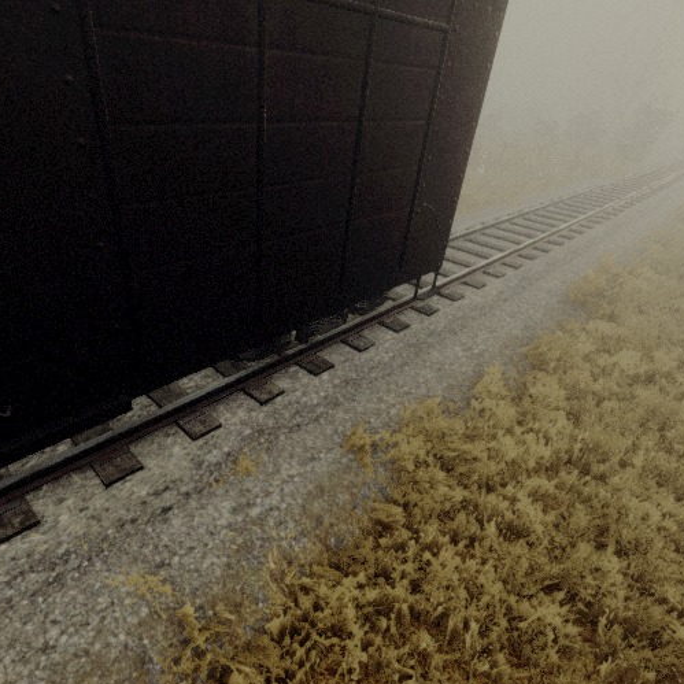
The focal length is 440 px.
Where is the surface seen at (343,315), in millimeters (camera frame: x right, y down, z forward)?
(-4, -359, 6343)

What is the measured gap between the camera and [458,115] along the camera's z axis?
6.02m

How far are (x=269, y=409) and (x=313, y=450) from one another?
0.82m

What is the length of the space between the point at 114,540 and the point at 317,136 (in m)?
4.30

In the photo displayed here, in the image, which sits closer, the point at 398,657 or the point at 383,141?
the point at 398,657

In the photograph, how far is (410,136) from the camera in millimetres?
5396

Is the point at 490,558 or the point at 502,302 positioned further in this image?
the point at 502,302

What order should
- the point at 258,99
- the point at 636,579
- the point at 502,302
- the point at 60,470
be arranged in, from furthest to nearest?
the point at 502,302, the point at 636,579, the point at 60,470, the point at 258,99

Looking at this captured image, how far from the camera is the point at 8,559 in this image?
3500 millimetres

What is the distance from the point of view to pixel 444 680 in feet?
11.3

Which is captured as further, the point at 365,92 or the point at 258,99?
the point at 365,92

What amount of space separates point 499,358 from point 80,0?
728 centimetres

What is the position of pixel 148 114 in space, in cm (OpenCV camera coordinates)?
(-133, -155, 298)

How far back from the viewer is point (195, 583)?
3.74 m

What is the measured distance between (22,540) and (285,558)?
7.90ft

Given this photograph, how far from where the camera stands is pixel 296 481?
4853mm

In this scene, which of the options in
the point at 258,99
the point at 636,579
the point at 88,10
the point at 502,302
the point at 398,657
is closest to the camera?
the point at 88,10

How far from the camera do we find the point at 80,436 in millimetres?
4729

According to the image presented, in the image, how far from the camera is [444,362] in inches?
294

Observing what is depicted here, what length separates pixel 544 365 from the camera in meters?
8.18

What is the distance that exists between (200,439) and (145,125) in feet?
11.0

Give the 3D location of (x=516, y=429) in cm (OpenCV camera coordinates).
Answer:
(232, 120, 608)
